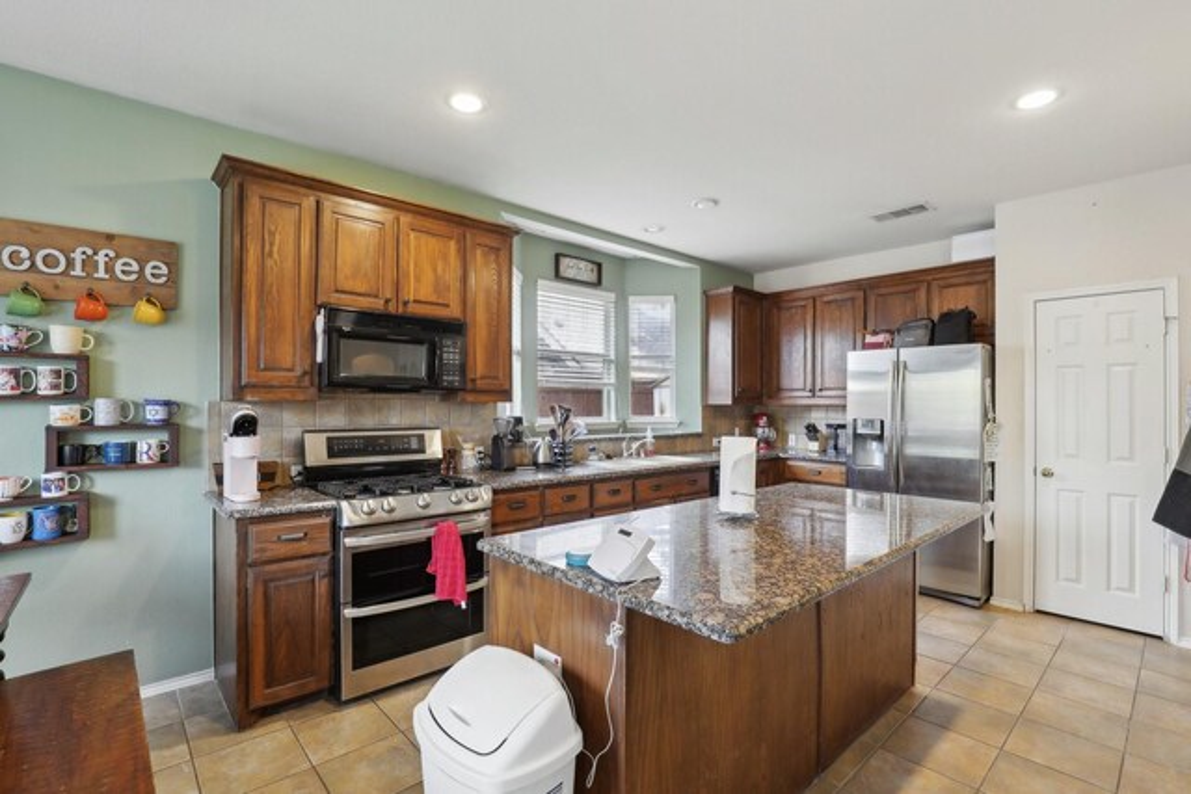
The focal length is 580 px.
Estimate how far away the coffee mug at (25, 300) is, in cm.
229.0
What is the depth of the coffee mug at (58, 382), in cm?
235.7
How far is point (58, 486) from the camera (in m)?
2.371
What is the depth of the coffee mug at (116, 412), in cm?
247.7
